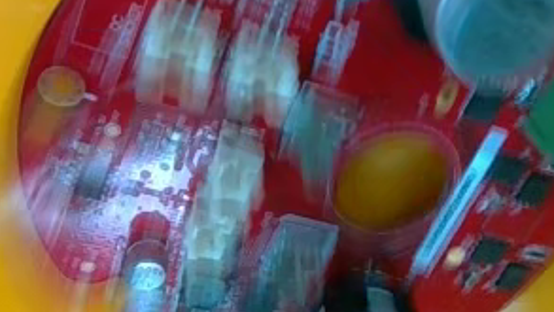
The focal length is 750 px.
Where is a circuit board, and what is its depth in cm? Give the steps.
Location: (101, 159)
Opposite edges: (30, 62), (533, 142)
Apparent span = √((533 - 30)² + (142 - 62)²) = 509 px
True span ≈ 7.5 cm
Depth = focal length · true span / apparent span = 750 · 7.5 / 509 = 11.1 cm
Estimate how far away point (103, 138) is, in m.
0.108
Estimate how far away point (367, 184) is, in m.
0.119
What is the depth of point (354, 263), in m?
0.125
